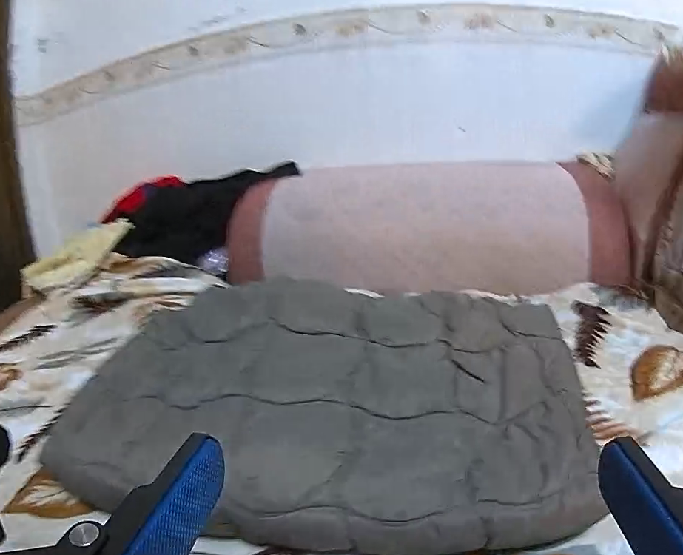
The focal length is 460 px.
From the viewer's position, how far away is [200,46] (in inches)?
41.96

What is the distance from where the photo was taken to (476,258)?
799 millimetres

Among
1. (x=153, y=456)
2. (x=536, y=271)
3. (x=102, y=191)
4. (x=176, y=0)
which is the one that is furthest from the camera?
(x=102, y=191)

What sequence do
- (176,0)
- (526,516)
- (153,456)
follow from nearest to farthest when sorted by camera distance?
(526,516), (153,456), (176,0)

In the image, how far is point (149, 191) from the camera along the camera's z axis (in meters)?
1.133

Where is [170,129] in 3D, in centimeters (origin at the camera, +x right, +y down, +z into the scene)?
(-48.3, -40.9, 115.7)

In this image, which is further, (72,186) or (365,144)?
(72,186)

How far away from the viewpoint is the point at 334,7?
0.974m

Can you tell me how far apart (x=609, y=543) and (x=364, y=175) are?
0.820 m

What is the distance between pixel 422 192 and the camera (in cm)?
86.3

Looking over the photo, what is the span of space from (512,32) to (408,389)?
0.918 meters

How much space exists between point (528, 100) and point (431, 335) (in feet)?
2.552

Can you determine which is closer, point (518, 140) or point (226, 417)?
point (226, 417)

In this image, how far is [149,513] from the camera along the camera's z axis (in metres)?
0.078

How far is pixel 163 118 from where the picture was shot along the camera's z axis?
1151 millimetres

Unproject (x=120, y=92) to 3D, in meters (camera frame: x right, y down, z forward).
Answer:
(-0.665, -0.540, 1.149)

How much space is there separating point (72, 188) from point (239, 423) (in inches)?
51.00

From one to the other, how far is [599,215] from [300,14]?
2.750ft

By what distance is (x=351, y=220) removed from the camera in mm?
856

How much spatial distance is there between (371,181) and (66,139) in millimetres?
1045

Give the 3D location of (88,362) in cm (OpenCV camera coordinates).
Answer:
(-40.1, 12.4, 62.7)

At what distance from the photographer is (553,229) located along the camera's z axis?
30.56 inches

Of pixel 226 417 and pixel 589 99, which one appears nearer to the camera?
pixel 226 417
